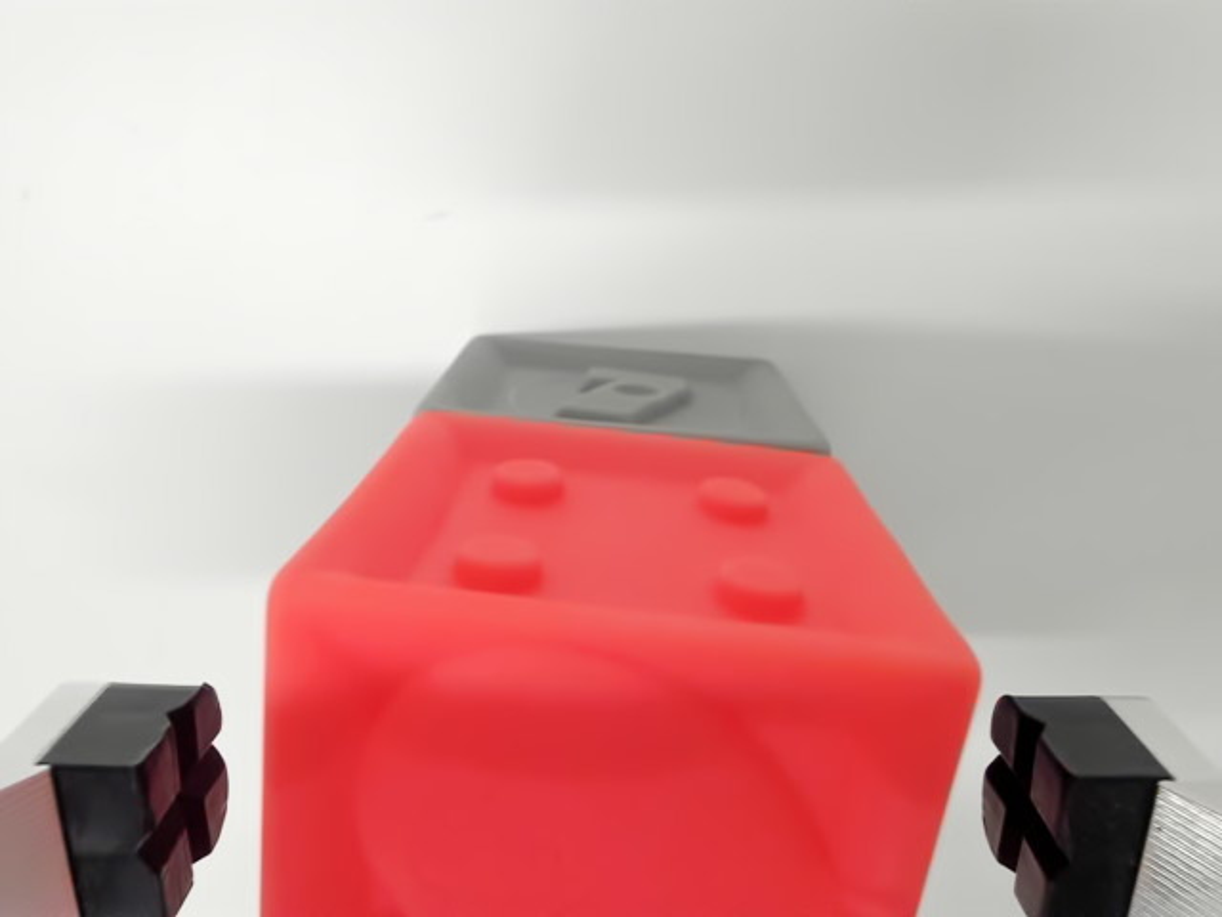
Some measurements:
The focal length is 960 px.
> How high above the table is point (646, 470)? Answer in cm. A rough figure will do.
6 centimetres.
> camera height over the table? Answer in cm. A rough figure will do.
17 centimetres.
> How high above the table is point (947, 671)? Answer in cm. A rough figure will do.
10 centimetres.
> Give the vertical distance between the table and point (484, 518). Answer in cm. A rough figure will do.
8 centimetres.
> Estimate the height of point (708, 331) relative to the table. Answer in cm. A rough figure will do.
0 centimetres.
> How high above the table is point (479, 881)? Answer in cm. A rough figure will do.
11 centimetres.
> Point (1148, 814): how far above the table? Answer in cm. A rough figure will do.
9 centimetres.
